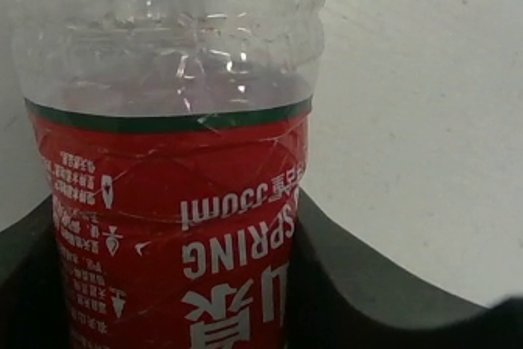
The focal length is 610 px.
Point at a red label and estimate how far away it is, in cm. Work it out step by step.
Pixel: (173, 207)
Edges: (63, 265), (287, 262)
Size in the image = √((287 - 63)² + (265 - 262)²) = 224 px
Actual size ≈ 3.4 cm
Depth = focal length × actual size / size in the image = 610 × 3.4 / 224 = 9.3 cm
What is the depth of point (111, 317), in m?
0.095
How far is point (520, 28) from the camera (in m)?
0.191
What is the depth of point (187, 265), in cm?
9.4
